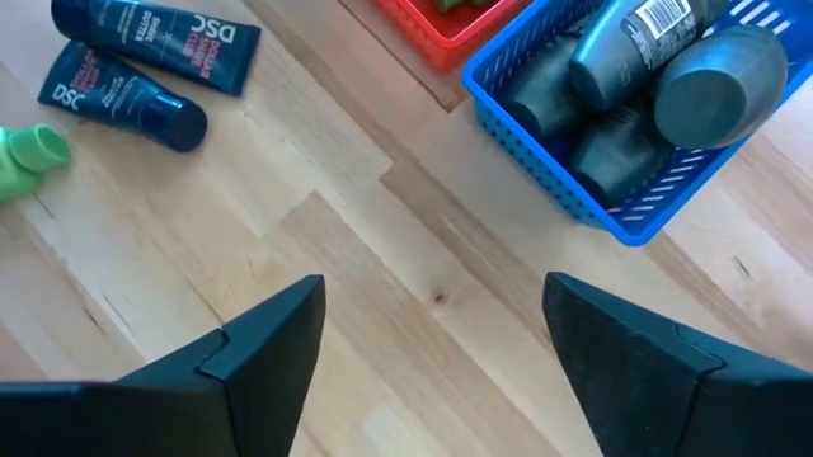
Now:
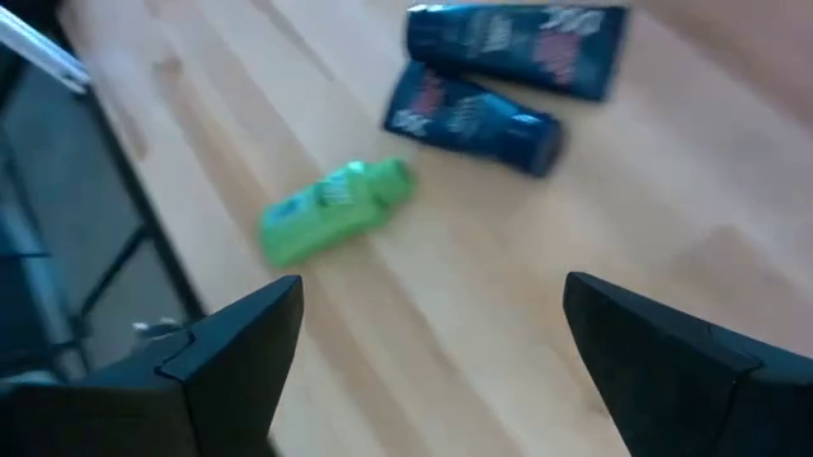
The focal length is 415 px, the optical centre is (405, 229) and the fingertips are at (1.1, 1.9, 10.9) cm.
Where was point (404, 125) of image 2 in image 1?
[62, 98]
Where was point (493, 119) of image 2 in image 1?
[138, 95]
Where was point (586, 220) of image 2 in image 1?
[223, 189]
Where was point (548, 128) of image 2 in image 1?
[188, 109]
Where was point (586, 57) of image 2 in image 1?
[224, 60]
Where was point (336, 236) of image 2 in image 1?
out of view
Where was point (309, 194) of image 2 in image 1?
out of view
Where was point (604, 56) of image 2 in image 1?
[239, 62]
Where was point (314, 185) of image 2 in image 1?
out of view
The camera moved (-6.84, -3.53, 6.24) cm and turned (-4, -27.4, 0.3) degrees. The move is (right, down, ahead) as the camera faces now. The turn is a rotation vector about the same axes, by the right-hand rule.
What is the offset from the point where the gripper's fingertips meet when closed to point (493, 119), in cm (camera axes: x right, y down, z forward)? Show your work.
Match in image 1: (138, 95)
Lens distortion: small
Corrected for the turn = (138, 95) rotated by (4, 27.4, -0.3) degrees = (363, 87)
Disparity in x = 363 - 493 = -130 px
Pixels from centre = 363 - 405 = -42 px
Depth = (focal length * move right - pixels from centre * move ahead) / disparity = (415 * (-6.84) - (-42) * 6.24) / (-130) = (-2838.6 - (-262.08)) / (-130) = -2576.52 / (-130) = 19.8 cm
Right of the camera = (x - centre x) * depth / focal length = (493 - 405) * 19.8 / 415 = 4.2 cm
Down from the camera = (y - centre y) * depth / focal length = (119 - 229) * 19.8 / 415 = -5.2 cm
From the fingertips = (right, down, depth) - fingertips = (4.2, -5.2, 19.8) - (1.1, 1.9, 10.9) = (3.1, -7.1, 8.9) cm
If I closed now, would that point be between the fingertips? no
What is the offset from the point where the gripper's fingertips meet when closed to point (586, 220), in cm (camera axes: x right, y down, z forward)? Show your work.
Match in image 1: (223, 189)
Lens distortion: small
Corrected for the turn = (223, 189) rotated by (4, 27.4, -0.3) degrees = (431, 164)
Disparity in x = 431 - 586 = -155 px
Pixels from centre = 431 - 405 = 26 px
Depth = (focal length * move right - pixels from centre * move ahead) / disparity = (415 * (-6.84) - 26 * 6.24) / (-155) = (-2838.6 - 162.24) / (-155) = -3000.84 / (-155) = 19.4 cm
Right of the camera = (x - centre x) * depth / focal length = (586 - 405) * 19.4 / 415 = 8.5 cm
Down from the camera = (y - centre y) * depth / focal length = (220 - 229) * 19.4 / 415 = -0.4 cm
From the fingertips = (right, down, depth) - fingertips = (8.5, -0.4, 19.4) - (1.1, 1.9, 10.9) = (7.4, -2.3, 8.5) cm
If I closed now, would that point be between the fingertips? no
